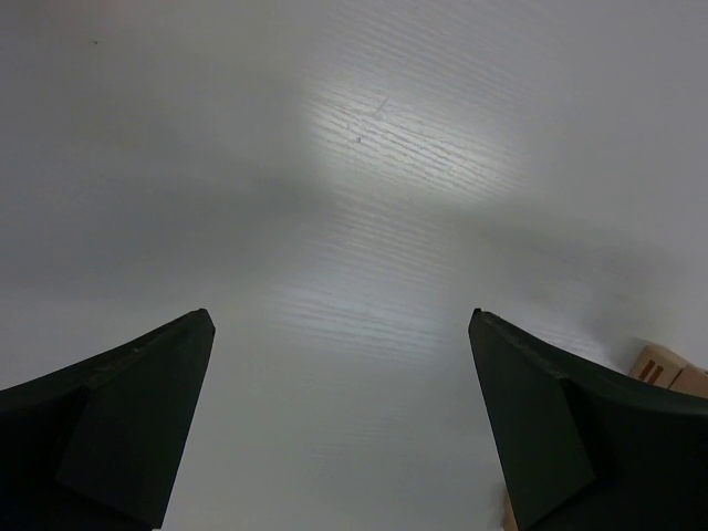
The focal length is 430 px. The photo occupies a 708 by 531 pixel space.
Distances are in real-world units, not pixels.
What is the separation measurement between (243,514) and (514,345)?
265 mm

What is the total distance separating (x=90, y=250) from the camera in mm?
202

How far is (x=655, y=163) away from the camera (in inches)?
10.45

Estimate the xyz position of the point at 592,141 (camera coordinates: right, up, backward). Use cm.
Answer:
(13.5, 7.2, -24.8)

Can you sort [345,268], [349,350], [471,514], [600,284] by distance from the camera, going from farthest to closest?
1. [471,514]
2. [600,284]
3. [349,350]
4. [345,268]

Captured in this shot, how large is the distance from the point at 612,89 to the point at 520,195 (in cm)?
7.5

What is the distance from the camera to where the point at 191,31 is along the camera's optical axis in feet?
0.586

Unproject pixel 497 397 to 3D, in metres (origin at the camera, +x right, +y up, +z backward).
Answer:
(0.039, -0.037, -0.122)

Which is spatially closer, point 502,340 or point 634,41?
point 502,340

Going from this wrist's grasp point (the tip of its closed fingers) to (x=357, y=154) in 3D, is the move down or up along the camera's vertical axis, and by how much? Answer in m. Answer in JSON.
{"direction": "up", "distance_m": 0.074}

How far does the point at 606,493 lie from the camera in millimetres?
70

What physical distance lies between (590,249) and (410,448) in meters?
0.184

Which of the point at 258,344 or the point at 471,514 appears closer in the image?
the point at 258,344

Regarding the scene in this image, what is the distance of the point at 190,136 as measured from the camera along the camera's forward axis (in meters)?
0.194

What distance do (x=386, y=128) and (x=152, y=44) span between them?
109 millimetres

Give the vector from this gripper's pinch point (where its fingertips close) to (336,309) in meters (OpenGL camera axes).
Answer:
(-0.006, -0.006, -0.100)

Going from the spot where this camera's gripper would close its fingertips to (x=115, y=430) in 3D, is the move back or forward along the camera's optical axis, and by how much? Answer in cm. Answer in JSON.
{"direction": "back", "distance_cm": 5.8}

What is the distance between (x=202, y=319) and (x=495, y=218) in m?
0.176

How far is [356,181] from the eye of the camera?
22.2cm

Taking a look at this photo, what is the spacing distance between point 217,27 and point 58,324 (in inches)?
6.28

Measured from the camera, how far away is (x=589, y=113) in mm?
240

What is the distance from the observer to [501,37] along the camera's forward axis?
0.212 m

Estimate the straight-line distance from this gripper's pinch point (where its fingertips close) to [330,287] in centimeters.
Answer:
9.4

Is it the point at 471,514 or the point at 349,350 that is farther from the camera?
the point at 471,514

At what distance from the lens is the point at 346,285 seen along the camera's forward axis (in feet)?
0.802

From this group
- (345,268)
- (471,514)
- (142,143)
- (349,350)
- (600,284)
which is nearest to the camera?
(142,143)

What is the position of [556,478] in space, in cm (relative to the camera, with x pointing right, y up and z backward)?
(4.0, -4.3, -8.7)
